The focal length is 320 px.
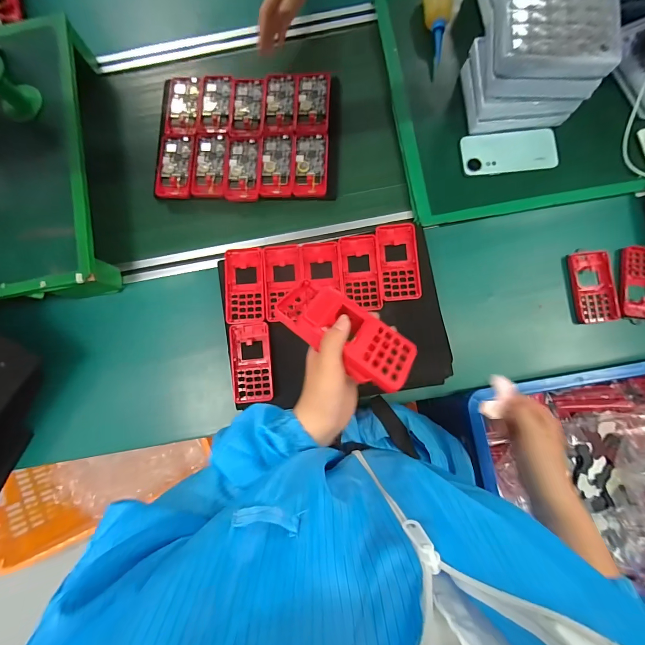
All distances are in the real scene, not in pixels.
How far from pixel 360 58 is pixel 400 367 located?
0.643m

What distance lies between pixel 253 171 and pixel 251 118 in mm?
109

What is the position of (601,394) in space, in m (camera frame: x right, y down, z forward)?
(0.469, 0.121, 0.545)

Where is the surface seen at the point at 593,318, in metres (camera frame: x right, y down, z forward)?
(0.466, -0.007, 0.557)

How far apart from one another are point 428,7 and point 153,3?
716 mm

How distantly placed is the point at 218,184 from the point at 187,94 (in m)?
0.194

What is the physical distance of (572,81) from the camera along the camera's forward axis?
1.570ft

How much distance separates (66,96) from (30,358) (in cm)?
44.6

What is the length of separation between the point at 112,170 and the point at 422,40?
637 millimetres

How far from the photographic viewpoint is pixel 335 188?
604mm

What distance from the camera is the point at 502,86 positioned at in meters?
0.488

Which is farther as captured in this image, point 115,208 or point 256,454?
point 115,208

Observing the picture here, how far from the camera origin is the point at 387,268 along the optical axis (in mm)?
528

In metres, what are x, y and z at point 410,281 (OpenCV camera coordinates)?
(0.142, -0.066, 0.522)

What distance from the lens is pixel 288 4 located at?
563mm

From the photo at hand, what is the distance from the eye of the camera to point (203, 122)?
620 millimetres

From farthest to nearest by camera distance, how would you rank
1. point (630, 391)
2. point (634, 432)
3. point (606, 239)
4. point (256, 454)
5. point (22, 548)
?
point (22, 548), point (606, 239), point (630, 391), point (634, 432), point (256, 454)

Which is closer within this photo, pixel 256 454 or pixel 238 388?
pixel 256 454

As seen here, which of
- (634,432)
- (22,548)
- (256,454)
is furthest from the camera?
(22,548)

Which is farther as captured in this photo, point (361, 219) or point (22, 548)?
point (22, 548)

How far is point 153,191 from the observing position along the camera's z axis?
2.020 ft

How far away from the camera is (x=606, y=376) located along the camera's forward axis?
1.678 ft

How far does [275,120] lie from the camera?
24.14 inches
